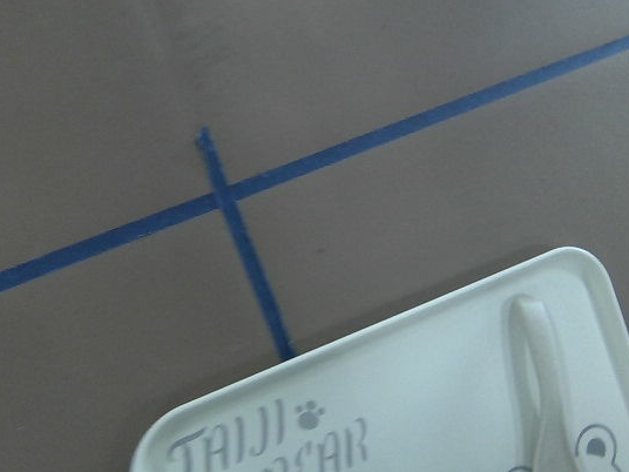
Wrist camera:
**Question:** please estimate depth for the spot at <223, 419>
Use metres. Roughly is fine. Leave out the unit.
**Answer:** 0.30

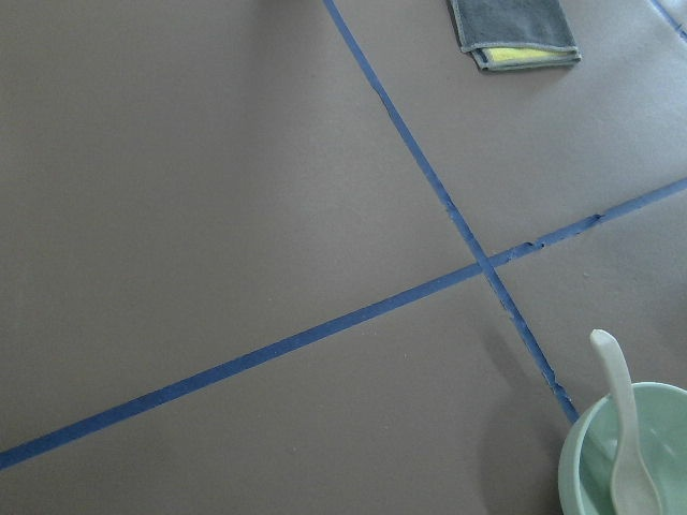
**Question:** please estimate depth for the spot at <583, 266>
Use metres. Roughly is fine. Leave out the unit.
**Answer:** 0.43

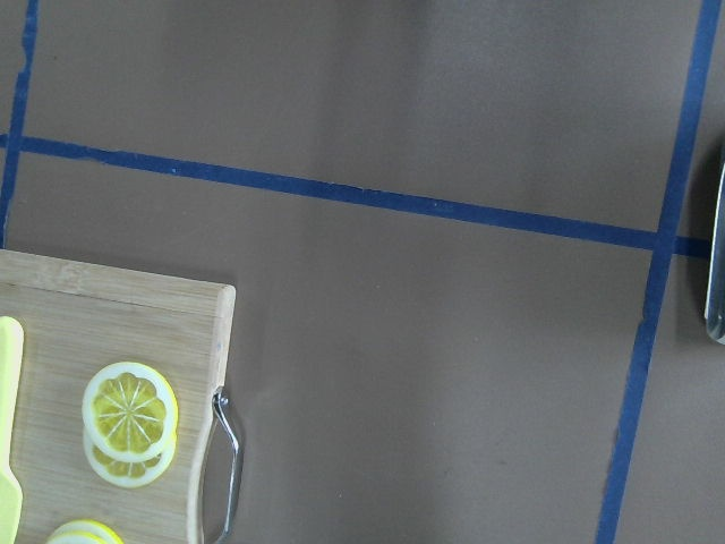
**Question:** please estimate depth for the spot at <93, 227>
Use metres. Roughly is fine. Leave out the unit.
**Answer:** 0.33

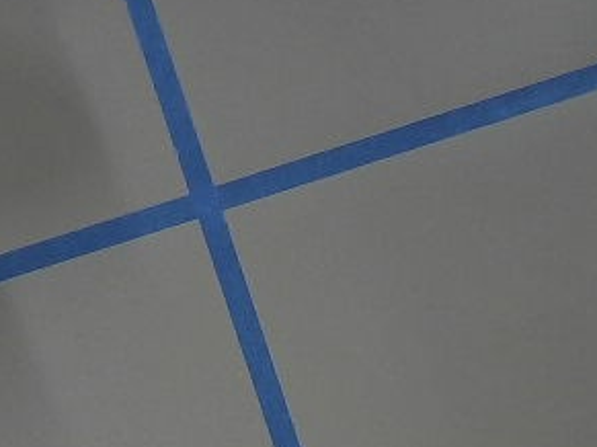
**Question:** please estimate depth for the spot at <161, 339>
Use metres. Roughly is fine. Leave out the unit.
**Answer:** 0.38

